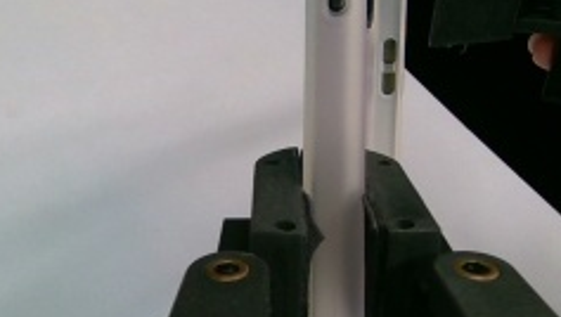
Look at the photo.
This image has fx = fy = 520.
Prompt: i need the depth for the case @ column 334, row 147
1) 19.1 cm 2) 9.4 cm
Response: 2

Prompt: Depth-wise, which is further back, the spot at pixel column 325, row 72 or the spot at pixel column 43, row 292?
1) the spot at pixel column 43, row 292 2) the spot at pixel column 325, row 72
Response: 1

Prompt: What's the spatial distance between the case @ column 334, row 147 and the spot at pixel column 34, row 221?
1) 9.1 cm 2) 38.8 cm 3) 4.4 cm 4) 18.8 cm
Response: 4

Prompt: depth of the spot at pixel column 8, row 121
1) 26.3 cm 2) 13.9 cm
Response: 1

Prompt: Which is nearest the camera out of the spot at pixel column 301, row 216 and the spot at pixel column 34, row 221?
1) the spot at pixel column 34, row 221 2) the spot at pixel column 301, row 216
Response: 2

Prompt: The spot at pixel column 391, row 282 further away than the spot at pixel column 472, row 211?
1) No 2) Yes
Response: 1

